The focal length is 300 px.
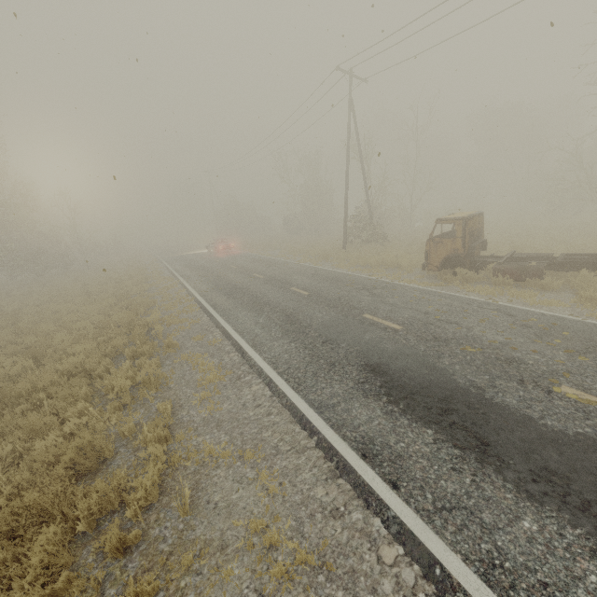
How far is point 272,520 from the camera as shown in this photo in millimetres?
3713

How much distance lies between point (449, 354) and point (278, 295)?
7613mm

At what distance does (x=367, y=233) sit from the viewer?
22984mm

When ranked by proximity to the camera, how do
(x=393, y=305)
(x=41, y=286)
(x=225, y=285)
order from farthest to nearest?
(x=41, y=286) > (x=225, y=285) > (x=393, y=305)

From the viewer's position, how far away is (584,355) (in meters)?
5.79

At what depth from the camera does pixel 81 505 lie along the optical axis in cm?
398

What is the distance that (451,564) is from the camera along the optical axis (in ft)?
9.68

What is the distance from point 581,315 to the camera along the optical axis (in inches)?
313

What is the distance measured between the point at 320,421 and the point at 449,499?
2154mm

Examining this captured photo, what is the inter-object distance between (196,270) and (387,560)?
69.9ft

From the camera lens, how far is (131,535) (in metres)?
3.65

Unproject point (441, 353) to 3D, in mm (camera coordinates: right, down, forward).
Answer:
(3133, 1194, 6531)

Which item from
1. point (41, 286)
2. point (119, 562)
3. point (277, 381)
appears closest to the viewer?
point (119, 562)

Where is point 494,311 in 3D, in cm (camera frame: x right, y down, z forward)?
(558, 36, 848)

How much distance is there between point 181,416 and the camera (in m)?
6.03

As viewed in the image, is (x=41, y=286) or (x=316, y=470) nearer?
(x=316, y=470)

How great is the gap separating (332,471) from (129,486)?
2949mm

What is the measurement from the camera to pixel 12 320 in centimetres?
1395

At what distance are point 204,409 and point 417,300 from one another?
291 inches

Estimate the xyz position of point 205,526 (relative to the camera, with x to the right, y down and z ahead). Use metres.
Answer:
(-1.18, 2.90, 3.80)

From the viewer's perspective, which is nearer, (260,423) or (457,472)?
(457,472)

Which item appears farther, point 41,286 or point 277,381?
point 41,286
